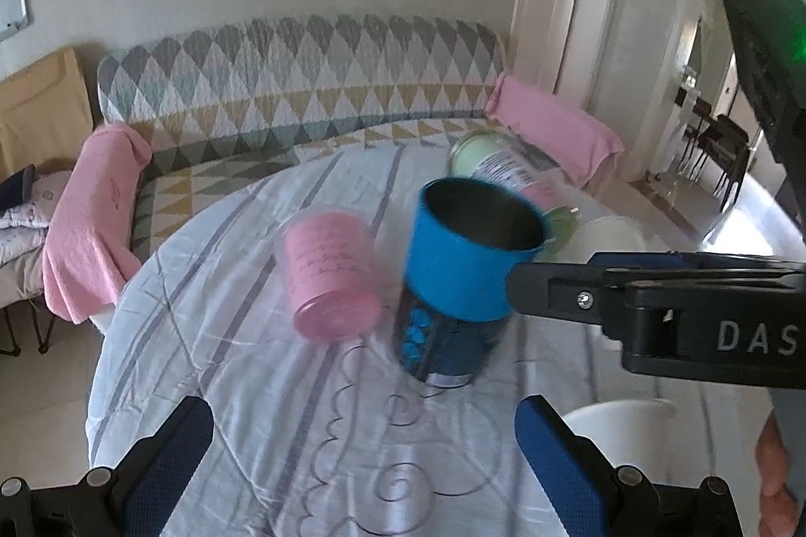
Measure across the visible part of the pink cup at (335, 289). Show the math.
Actual span ~ 8.1 cm
Endpoints: (315, 212), (348, 338)
Span in the image = sqrt((348 - 315)**2 + (338 - 212)**2) = 130 px
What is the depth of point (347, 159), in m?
0.381
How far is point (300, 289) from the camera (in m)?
0.203
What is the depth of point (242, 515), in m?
0.155
